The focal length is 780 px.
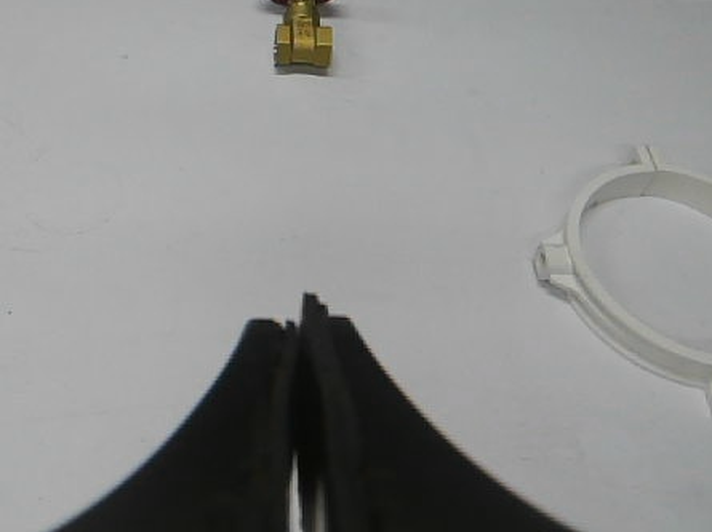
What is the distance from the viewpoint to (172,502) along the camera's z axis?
7.2 centimetres

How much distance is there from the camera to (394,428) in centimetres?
9.0

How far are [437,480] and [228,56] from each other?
426 mm

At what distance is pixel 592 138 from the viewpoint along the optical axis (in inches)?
18.52

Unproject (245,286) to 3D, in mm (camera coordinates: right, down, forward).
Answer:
(-53, 10, 375)

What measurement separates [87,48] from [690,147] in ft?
1.193

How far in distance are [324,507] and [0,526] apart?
0.844 ft

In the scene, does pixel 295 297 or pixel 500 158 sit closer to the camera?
pixel 295 297

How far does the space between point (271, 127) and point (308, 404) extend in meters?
0.342

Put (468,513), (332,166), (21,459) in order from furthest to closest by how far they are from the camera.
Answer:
1. (332,166)
2. (21,459)
3. (468,513)

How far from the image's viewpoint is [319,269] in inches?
15.26

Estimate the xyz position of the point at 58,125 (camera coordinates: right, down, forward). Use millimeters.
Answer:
(-163, -77, 416)

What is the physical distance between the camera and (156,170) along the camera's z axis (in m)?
0.408

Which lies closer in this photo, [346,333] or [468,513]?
[468,513]

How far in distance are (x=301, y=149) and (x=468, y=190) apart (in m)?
0.094

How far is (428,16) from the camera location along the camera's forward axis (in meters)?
0.518

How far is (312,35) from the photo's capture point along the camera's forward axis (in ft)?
1.500

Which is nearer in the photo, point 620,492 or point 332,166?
point 620,492

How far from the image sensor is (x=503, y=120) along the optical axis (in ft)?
1.539

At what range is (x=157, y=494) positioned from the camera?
0.240ft

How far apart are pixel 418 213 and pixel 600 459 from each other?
0.145 meters

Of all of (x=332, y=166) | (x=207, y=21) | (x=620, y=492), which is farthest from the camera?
(x=207, y=21)

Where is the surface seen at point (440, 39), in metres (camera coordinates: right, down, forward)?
(0.056, -0.148, 0.506)
